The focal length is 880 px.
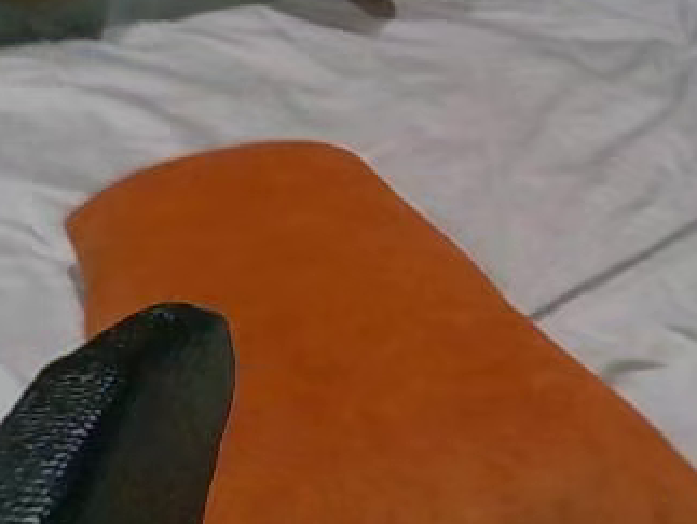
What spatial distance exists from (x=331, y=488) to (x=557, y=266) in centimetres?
29.0

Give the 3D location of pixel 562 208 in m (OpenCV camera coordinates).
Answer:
(0.161, -0.040, 0.640)

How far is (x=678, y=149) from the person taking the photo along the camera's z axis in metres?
0.658

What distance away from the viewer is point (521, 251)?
0.597m

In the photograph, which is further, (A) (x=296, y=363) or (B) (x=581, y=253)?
(B) (x=581, y=253)

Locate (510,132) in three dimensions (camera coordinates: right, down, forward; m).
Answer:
(0.144, -0.114, 0.761)

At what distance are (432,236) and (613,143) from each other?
0.283 metres

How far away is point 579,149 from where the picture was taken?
712 millimetres

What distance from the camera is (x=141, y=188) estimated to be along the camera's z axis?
618mm

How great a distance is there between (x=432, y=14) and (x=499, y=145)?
31.2cm

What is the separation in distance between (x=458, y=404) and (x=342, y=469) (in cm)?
5.3

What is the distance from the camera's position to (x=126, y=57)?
1.028m

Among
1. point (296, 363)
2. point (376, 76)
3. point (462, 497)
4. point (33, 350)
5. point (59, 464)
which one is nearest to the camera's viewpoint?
point (59, 464)

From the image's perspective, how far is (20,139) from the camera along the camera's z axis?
0.899 meters

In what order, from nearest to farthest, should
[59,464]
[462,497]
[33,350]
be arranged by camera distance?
1. [59,464]
2. [462,497]
3. [33,350]

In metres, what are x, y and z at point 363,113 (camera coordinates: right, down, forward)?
(0.017, -0.143, 0.843)

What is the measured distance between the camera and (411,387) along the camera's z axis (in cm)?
34.8

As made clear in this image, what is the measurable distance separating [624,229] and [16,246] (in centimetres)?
47.9

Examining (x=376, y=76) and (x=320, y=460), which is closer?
(x=320, y=460)

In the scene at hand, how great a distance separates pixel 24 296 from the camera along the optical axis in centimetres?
67.5

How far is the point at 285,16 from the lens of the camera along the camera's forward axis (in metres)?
1.050

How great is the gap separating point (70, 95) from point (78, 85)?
0.022 m

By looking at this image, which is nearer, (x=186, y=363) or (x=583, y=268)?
(x=186, y=363)
